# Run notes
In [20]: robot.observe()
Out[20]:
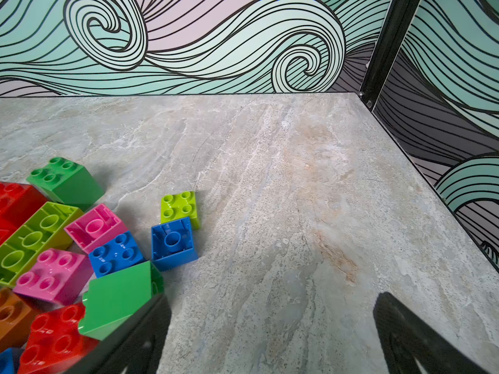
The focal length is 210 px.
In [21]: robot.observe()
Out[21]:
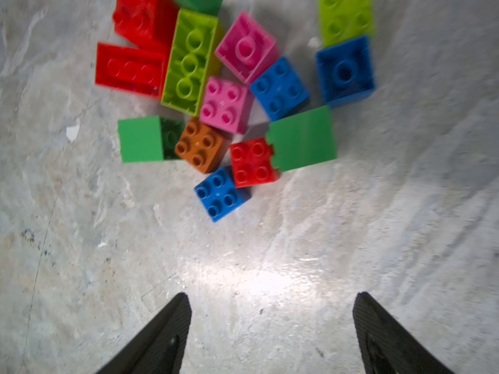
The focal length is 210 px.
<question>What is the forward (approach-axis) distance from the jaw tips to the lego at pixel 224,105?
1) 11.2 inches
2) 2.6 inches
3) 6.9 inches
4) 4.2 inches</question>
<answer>4</answer>
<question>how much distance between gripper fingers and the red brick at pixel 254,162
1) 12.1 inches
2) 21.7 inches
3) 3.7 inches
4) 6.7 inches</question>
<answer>3</answer>
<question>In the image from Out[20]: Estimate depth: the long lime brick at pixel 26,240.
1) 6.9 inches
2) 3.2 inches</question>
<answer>1</answer>
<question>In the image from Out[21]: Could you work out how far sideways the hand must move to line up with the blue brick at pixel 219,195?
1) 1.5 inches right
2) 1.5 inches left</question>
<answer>2</answer>
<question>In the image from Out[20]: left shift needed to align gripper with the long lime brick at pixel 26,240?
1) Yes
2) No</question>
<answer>1</answer>
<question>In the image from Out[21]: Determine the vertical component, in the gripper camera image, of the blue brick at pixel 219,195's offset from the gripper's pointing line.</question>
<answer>0.2 inches up</answer>
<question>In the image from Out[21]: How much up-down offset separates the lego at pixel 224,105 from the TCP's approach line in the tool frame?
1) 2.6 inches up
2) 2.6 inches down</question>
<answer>1</answer>
